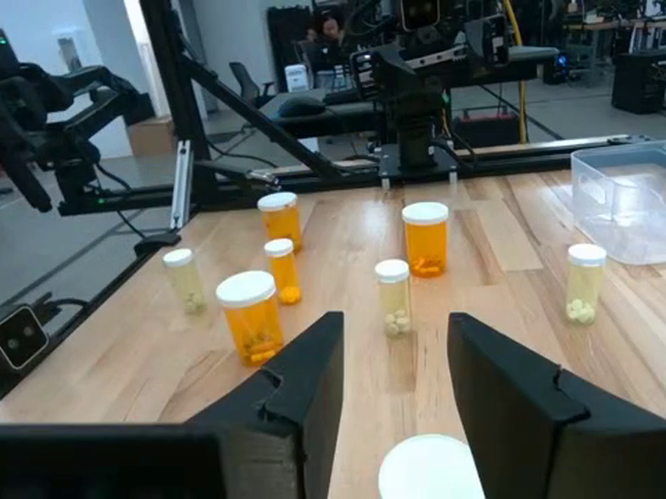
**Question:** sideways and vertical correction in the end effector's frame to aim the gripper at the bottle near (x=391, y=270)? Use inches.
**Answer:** 0.5 right, then 3.1 down

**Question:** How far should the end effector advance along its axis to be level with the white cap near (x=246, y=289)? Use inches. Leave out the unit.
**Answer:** 8.5

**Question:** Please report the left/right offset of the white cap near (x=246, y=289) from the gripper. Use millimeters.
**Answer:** 97 left

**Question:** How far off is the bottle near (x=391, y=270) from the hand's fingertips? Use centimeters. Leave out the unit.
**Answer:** 24.2

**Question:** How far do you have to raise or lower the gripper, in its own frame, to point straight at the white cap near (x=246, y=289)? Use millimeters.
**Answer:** 90 down

